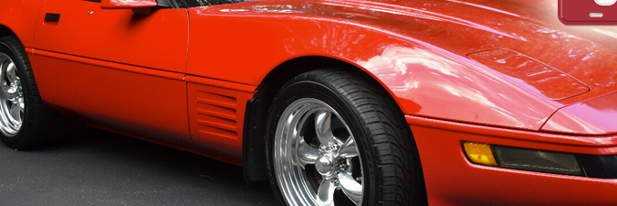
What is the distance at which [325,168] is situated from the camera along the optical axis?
111 inches

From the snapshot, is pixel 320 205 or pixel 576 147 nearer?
pixel 576 147

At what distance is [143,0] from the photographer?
3.28 metres

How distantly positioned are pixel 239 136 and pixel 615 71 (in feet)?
4.74

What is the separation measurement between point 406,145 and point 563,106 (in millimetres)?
516

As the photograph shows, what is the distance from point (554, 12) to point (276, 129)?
4.22 ft

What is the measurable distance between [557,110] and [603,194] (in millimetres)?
273

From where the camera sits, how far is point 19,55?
429 cm

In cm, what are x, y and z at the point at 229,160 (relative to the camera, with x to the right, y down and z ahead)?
(-34, 25, 326)

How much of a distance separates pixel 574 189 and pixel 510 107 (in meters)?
0.30

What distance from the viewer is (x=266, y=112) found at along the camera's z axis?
2.95 metres

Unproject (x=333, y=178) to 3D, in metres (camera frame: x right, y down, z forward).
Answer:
(0.10, 0.28, 2.83)

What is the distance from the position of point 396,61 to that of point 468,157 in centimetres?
41

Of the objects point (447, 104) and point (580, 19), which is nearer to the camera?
point (447, 104)

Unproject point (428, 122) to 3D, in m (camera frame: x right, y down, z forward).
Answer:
(0.38, 0.06, 2.36)

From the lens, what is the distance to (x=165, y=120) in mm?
3374

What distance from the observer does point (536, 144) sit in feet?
7.14

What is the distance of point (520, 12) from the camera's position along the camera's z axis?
3.08 meters

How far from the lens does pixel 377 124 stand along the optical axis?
8.08 feet

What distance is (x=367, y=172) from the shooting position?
2.48 meters

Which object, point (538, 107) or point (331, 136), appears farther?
point (331, 136)
